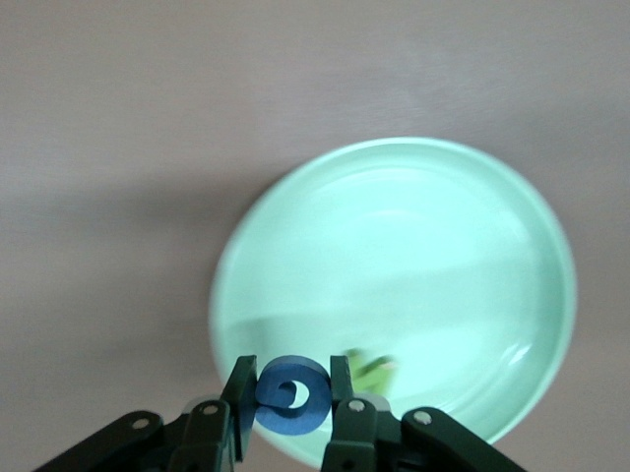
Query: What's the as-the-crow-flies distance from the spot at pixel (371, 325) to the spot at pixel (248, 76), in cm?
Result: around 15.9 centimeters
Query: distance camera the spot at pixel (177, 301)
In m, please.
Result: around 0.225 meters
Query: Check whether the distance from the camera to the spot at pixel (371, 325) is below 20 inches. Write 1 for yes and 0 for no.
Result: 1
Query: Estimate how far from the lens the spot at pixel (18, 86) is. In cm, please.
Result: around 19.8 centimeters
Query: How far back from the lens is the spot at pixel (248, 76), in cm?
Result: around 20.3 centimeters
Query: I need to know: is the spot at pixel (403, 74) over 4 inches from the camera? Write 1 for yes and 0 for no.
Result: 1
